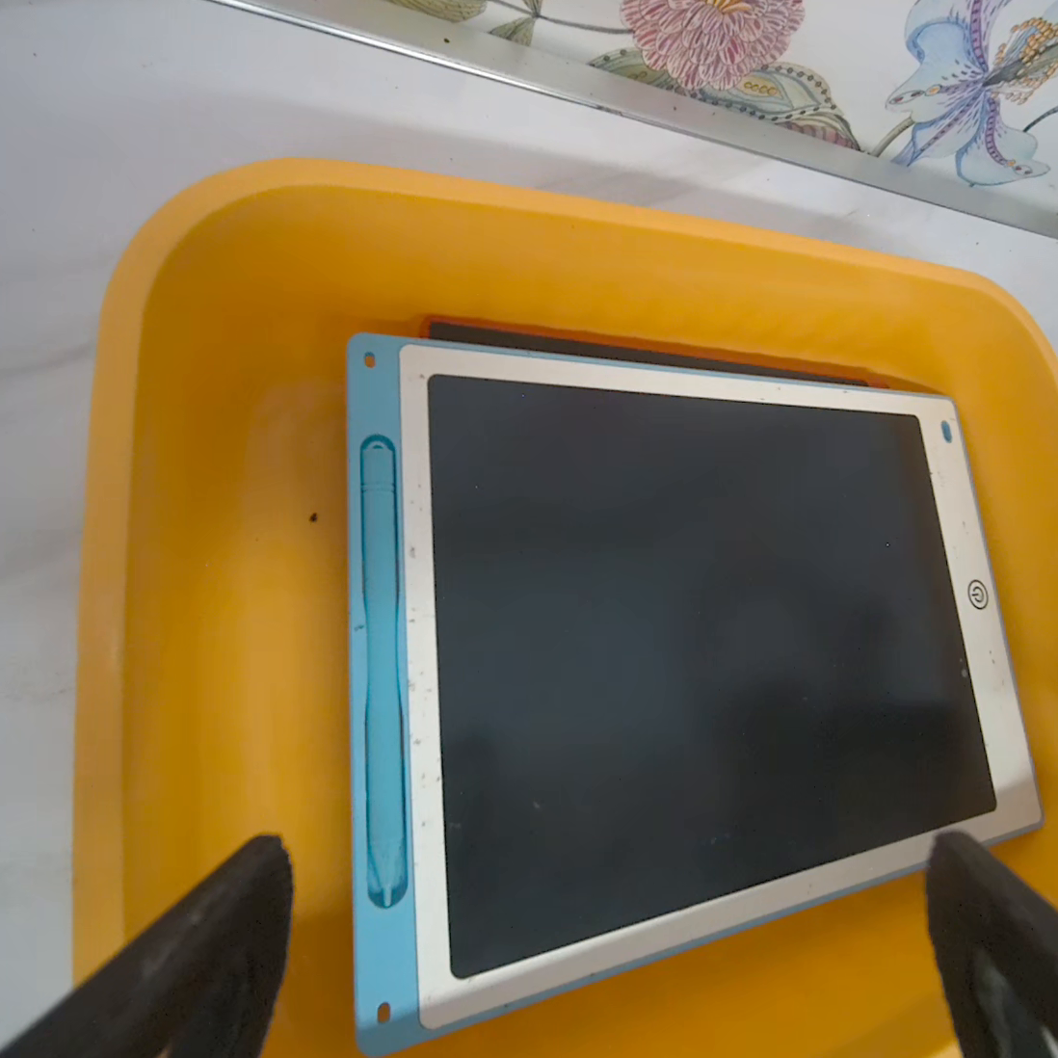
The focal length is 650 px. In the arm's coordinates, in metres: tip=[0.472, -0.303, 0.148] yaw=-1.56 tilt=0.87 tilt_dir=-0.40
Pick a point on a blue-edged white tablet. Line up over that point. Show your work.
Blue-edged white tablet: at (683, 682)
Where the gripper would land: (455, 801)
Offset right in the image: about 0.078 m
Offset up in the image: about 0.033 m
Image right, in the arm's axes = (cos(yaw), sin(yaw)) = (cos(-1.56), sin(-1.56)) = (0.011, -1.000)
Image up, in the arm's axes = (-sin(yaw), cos(yaw)) = (1.000, 0.011)
Move = offset right * image right + offset up * image up = 0.078 * (0.011, -1.000) + 0.033 * (1.000, 0.011) = (0.034, -0.078) m
New position = tip + move = (0.472, -0.303) + (0.034, -0.078) = (0.506, -0.381) m
Length of the move = sqrt(0.034^2 + (-0.078)^2) = 0.085 m
Lined up already (within 0.02 m)? 0.085 >= 0.02, so no
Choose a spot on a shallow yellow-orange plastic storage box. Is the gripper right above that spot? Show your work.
Shallow yellow-orange plastic storage box: at (298, 252)
Where the gripper would land: (455, 801)
Offset right in the image: about -0.060 m
Offset up in the image: about 0.137 m
Image right, in the arm's axes = (cos(yaw), sin(yaw)) = (cos(-1.56), sin(-1.56)) = (0.011, -1.000)
Image up, in the arm's axes = (-sin(yaw), cos(yaw)) = (1.000, 0.011)
Move = offset right * image right + offset up * image up = -0.060 * (0.011, -1.000) + 0.137 * (1.000, 0.011) = (0.136, 0.062) m
New position = tip + move = (0.472, -0.303) + (0.136, 0.062) = (0.608, -0.241) m
Length of the move = sqrt(0.136^2 + 0.062^2) = 0.149 m
Lined up (within 0.02 m)? 0.149 >= 0.02, so no
